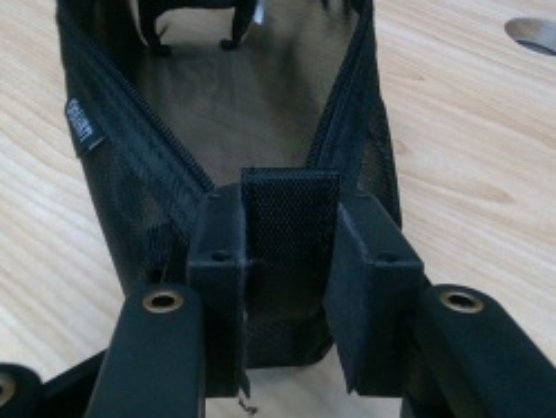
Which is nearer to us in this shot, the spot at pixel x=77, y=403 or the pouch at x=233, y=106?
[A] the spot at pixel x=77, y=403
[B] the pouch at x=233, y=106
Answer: [A]
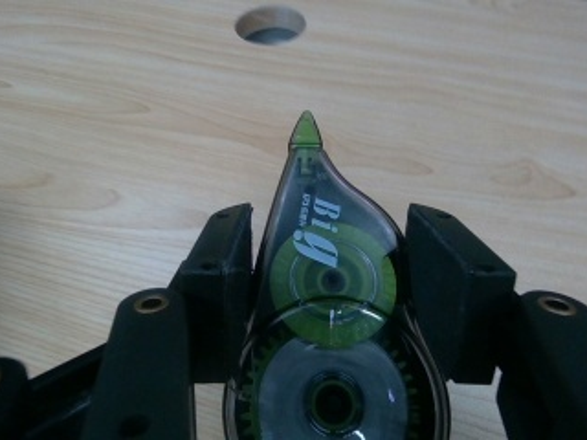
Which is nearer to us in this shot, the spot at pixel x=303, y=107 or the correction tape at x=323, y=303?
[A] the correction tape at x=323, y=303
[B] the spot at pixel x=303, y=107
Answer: [A]
